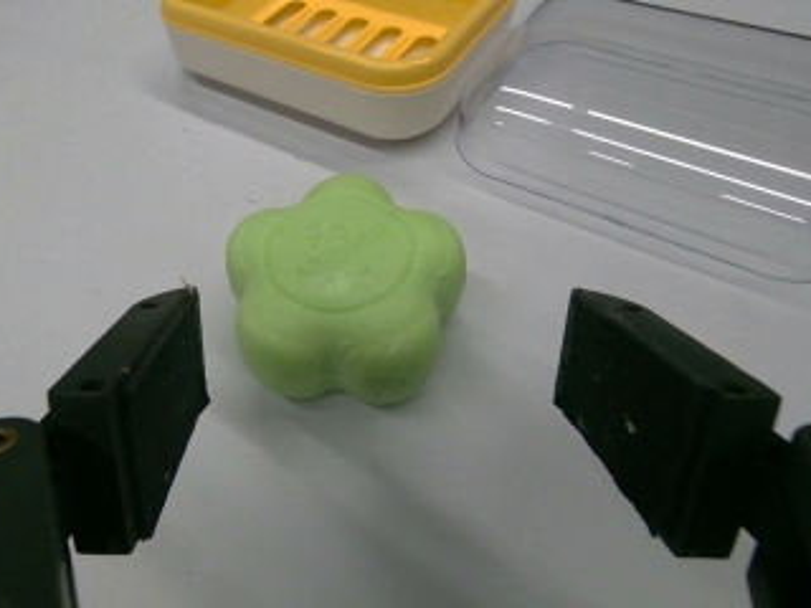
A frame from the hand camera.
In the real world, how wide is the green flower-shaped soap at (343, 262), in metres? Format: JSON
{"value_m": 0.06}

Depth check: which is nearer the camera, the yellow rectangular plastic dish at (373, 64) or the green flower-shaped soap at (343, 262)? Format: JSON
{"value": "green flower-shaped soap"}

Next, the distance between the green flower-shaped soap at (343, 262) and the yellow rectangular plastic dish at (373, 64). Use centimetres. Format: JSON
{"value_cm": 8}

